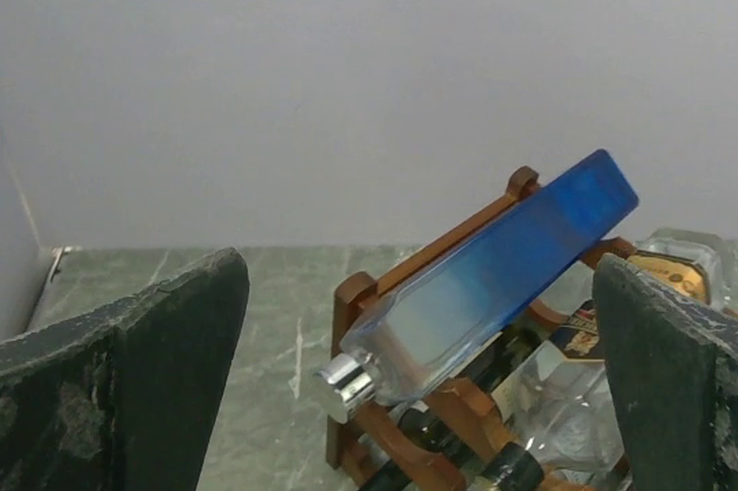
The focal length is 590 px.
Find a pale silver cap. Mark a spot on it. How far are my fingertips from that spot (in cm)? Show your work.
Where the fingertips would meet: pixel (417, 260), depth ≈ 14.9 cm
Pale silver cap: pixel (344, 385), depth ≈ 33.3 cm
Ahead = object depth − fingertip depth = 33.3 − 14.9 = 18.4 cm
Right of the fingertips ≈ -4.9 cm
Down from the fingertips ≈ 9.2 cm
Straight-line distance = √(ahead² + right² + down²) = √(18.4² + (-4.9)² + 9.2²) = 21.1 cm
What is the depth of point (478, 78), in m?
0.693
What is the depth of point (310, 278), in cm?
75.8
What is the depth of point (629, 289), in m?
0.119
